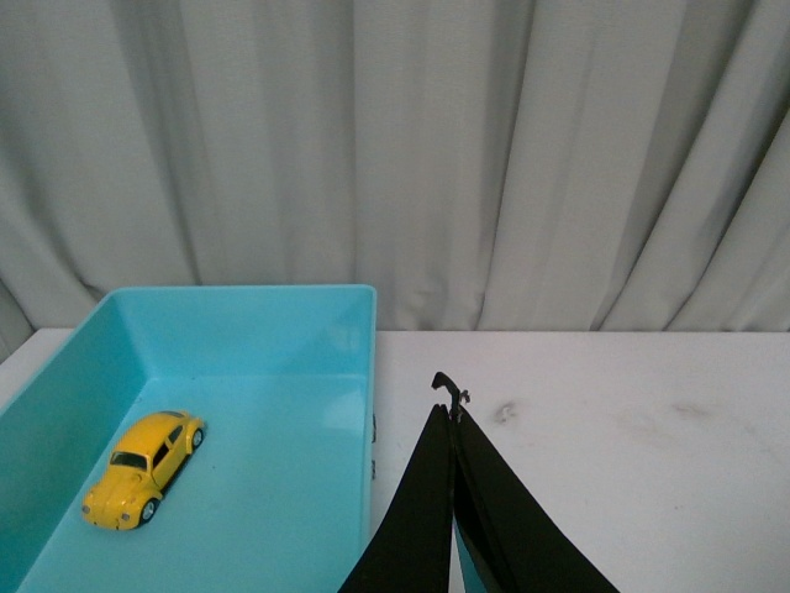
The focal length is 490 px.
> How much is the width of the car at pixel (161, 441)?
I'd say 4.8 centimetres.
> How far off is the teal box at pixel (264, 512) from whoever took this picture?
Somewhere near 36.4 centimetres.
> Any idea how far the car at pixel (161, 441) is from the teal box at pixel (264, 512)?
Approximately 9.5 centimetres.
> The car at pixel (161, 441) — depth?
37.1 centimetres, roughly.
